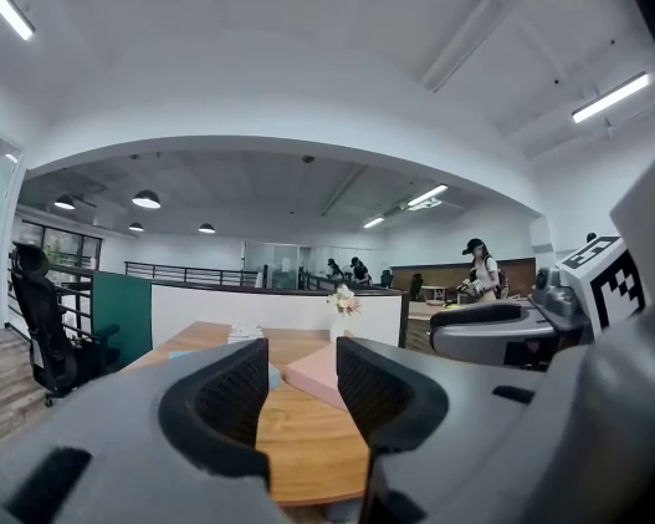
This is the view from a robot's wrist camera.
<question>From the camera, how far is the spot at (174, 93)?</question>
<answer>It's 100 centimetres away.</answer>
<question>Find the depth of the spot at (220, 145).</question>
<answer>It's about 123 centimetres away.</answer>
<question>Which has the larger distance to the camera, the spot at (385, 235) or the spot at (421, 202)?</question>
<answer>The spot at (385, 235) is further.</answer>
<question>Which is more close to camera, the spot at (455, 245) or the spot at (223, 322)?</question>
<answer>Closer: the spot at (223, 322)</answer>
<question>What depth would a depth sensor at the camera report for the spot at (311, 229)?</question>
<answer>About 561 centimetres.</answer>
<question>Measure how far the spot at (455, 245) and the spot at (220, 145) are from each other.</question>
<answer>Estimated: 547 centimetres.</answer>
